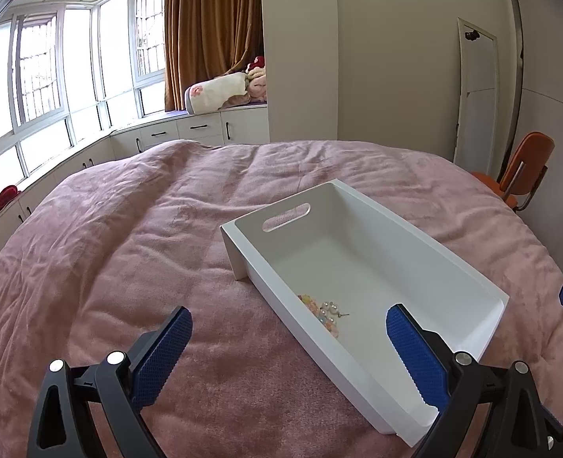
> Let me know the depth of the pink blanket at (107,284). (in mm) Answer in a sentence.
Along the camera's viewing axis, the pink blanket at (107,284) is 299 millimetres out.
> Find the depth of the spot at pixel (275,285). (in mm) Answer in a sentence.
In camera coordinates, the spot at pixel (275,285) has a depth of 208 millimetres.
> which is deeper the spot at pixel (111,337) or the spot at pixel (124,283)
Answer in a sentence.
Of the spot at pixel (111,337) and the spot at pixel (124,283), the one farther from the camera is the spot at pixel (124,283).
> how far away is the spot at pixel (124,319) from the camera in this shot
(in mm) Answer in a sentence.
The camera is separated from the spot at pixel (124,319) by 258 millimetres.
